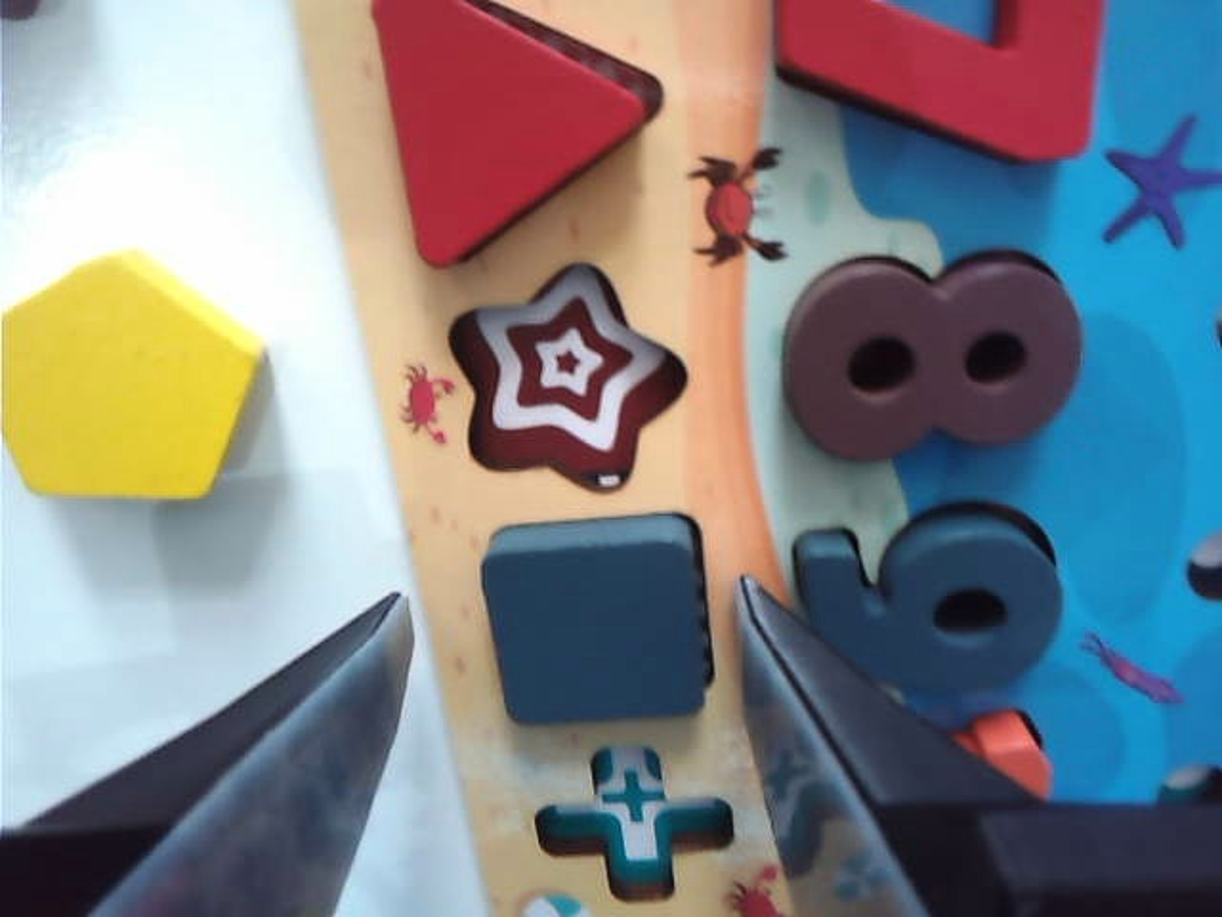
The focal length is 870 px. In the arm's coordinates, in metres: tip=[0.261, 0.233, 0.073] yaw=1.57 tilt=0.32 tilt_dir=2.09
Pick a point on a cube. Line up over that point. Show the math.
Cube: pixel (598, 618)
Spot straight below the gripper: (570, 610)
Error right in the image ≈ 0.004 m
Error up in the image ≈ 0.000 m
Image right, in the arm's axes = (cos(yaw), sin(yaw)) = (cos(1.57), sin(1.57)) = (0.001, 1.000)
Image up, in the arm's axes = (-sin(yaw), cos(yaw)) = (-1.000, 0.001)
Move = error right × image right + error up × image up = 0.004 × (0.001, 1.000) + 0.000 × (-1.000, 0.001) = (0.000, 0.004) m
Target = tip + move = (0.261, 0.233) + (0.000, 0.004) = (0.261, 0.237) m
Length of the move = √(0.000² + 0.004²) = 0.004 m
Lined up already (within 0.02 m)? 0.004 < 0.02, so yes
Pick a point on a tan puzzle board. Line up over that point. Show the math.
Tan puzzle board: pixel (430, 495)
Spot straight below the gripper: (570, 610)
Error right in the image ≈ -0.021 m
Error up in the image ≈ 0.015 m
Image right, in the arm's axes = (cos(yaw), sin(yaw)) = (cos(1.57), sin(1.57)) = (0.001, 1.000)
Image up, in the arm's axes = (-sin(yaw), cos(yaw)) = (-1.000, 0.001)
Move = error right × image right + error up × image up = -0.021 × (0.001, 1.000) + 0.015 × (-1.000, 0.001) = (-0.015, -0.021) m
Target = tip + move = (0.261, 0.233) + (-0.015, -0.021) = (0.246, 0.212) m
Length of the move = √((-0.015)² + (-0.021)²) = 0.026 m
Lined up already (within 0.02 m)? 0.026 ≥ 0.02, so no
